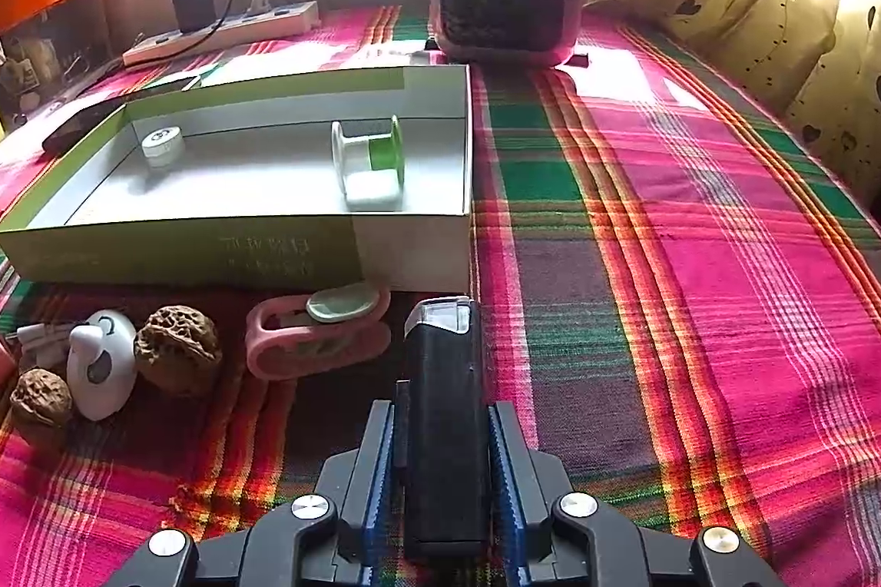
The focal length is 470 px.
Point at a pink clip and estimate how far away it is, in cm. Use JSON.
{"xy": [288, 346], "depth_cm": 14.1}
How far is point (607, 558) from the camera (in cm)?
6.4
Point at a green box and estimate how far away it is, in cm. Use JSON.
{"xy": [122, 235], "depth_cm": 15.8}
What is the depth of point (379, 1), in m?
0.568
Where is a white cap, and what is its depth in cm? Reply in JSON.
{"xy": [164, 144], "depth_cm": 24.1}
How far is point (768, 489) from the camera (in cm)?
11.2
